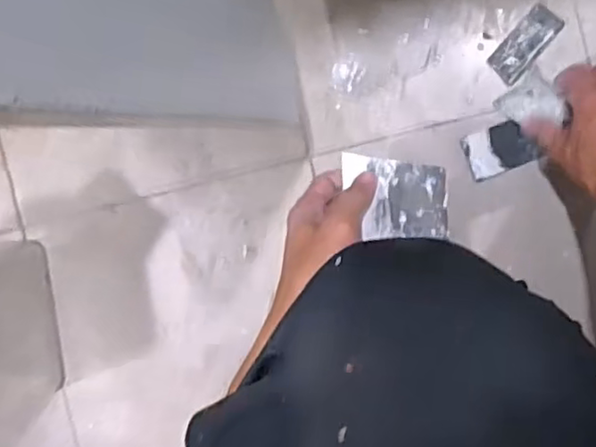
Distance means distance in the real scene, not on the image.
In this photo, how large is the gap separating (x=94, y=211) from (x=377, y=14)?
0.353 m

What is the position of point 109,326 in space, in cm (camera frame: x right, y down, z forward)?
(-18.4, 10.0, 75.5)

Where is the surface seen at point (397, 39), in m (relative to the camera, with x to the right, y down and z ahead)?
(0.098, -0.184, 0.609)

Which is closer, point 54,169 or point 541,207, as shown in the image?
point 541,207

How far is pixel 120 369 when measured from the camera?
734 millimetres

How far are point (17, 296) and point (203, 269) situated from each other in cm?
17.9

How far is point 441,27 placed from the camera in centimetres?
59.5

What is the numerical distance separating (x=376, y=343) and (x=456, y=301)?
30 millimetres

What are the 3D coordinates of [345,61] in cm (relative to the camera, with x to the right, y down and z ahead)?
(4.8, -16.2, 62.2)

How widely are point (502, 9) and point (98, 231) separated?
473 mm

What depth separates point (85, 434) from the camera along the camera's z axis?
2.436 feet

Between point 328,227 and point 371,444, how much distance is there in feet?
0.930

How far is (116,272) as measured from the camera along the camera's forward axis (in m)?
0.744

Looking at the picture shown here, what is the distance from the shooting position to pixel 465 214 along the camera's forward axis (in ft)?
1.997

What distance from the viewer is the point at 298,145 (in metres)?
0.641

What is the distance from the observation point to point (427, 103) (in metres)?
0.607

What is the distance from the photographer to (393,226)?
19.92 inches

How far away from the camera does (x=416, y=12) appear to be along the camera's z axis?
0.600 metres

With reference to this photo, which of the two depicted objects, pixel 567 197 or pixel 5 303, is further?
pixel 5 303

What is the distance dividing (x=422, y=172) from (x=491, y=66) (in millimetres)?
177

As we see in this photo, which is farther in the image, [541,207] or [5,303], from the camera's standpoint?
[5,303]
